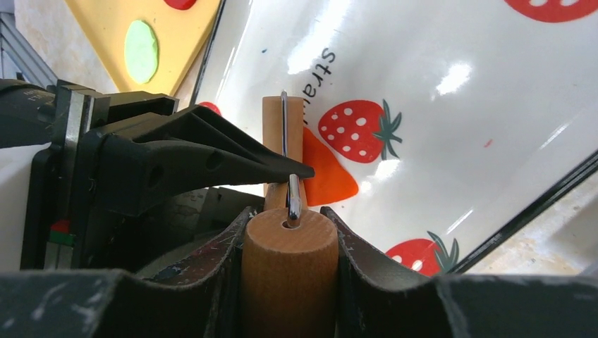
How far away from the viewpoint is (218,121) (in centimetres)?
17.4

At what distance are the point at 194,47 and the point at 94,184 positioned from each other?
24.9 centimetres

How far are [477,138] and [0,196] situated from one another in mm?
214

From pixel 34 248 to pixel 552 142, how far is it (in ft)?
0.758

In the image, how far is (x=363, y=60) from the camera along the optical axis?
0.210 m

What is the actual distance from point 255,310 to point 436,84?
169 mm

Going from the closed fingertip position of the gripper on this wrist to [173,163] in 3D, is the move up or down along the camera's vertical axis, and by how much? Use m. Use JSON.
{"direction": "up", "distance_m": 0.023}

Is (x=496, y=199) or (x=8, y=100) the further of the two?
(x=496, y=199)

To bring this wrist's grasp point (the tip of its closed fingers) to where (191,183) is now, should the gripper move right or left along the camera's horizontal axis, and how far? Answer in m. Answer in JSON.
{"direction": "left", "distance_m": 0.038}

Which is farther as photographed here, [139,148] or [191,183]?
[191,183]

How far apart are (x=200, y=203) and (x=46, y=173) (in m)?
0.086

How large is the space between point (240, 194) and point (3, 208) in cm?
11.8

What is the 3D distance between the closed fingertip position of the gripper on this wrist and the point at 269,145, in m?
0.057

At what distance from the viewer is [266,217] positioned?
0.103 meters

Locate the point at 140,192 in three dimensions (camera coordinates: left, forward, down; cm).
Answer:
(4.6, 8.8, 0.6)

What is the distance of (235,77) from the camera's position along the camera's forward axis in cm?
27.8

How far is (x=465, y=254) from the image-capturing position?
203mm

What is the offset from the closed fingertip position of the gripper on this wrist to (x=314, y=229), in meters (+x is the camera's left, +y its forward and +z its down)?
(-0.009, -0.052, -0.002)

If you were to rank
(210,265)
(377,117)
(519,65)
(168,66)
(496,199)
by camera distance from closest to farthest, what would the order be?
(210,265) → (519,65) → (496,199) → (377,117) → (168,66)

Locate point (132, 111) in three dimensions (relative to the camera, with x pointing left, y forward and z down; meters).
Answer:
(0.070, 0.127, -0.025)

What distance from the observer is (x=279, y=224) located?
9.7 centimetres

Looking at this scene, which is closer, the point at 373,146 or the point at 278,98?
the point at 278,98

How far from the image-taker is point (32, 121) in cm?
10.7

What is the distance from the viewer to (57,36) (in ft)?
1.510

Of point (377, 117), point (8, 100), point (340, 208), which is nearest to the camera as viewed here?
point (8, 100)

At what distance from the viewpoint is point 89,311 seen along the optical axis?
3.8 centimetres

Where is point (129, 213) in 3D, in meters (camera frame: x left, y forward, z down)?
(0.050, 0.089, 0.013)
